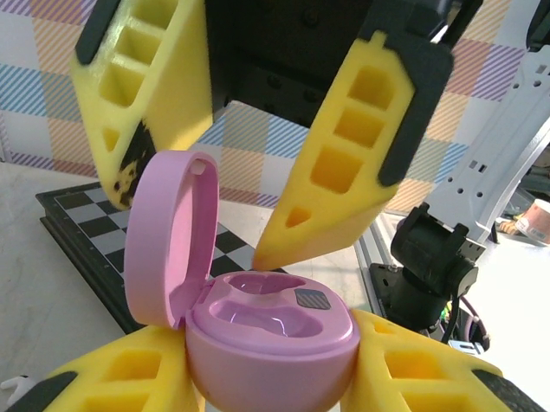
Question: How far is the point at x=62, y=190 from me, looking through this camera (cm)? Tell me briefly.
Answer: The estimated depth of the point at x=62, y=190 from the camera is 49.8 cm.

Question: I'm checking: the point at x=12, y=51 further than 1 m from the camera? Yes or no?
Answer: No

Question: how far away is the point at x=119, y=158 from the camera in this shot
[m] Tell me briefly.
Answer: The z-distance from the camera to the point at x=119, y=158 is 0.084 m.

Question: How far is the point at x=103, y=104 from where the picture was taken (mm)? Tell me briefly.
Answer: The distance between the lens and the point at x=103, y=104 is 86 mm.

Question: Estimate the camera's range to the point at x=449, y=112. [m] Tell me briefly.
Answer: The range from the camera to the point at x=449, y=112 is 0.634 m.

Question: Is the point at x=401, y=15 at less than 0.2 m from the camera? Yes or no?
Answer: Yes

